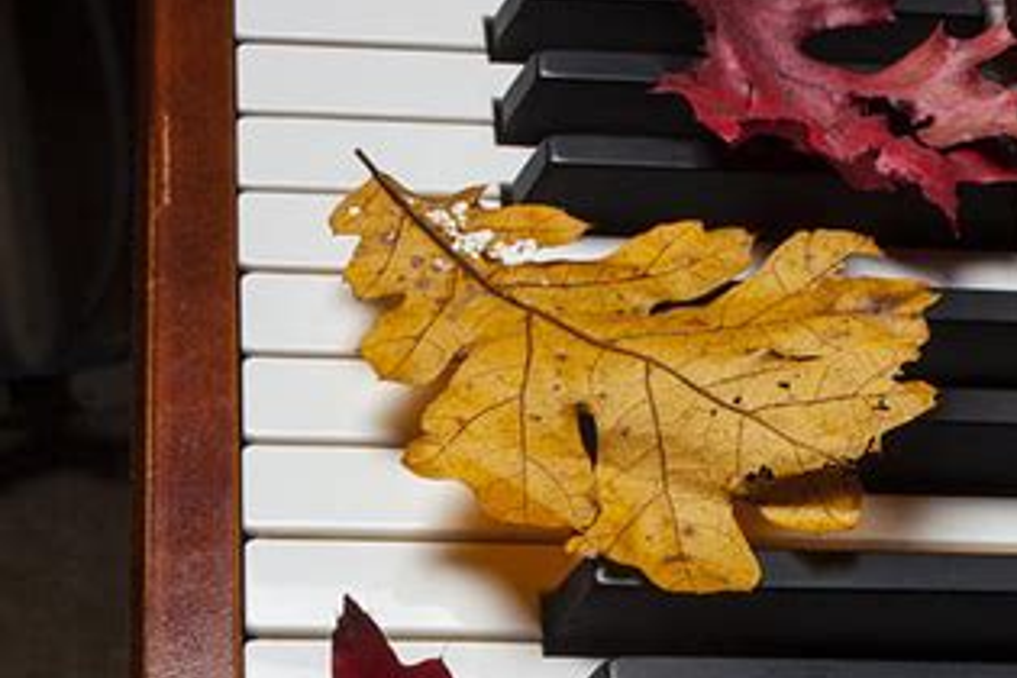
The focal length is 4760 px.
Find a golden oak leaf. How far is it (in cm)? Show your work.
Pixel: (634, 372)
Edge pixels: (350, 282), (924, 411)
Size in pixels = √((924 - 350)² + (411 - 282)²) = 588 px
Real size ≈ 9.4 cm
Depth = focal length · real size / size in pixels = 4760 · 9.4 / 588 = 76.1 cm
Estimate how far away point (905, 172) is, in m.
0.800
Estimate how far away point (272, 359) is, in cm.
77.2
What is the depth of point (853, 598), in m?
0.740
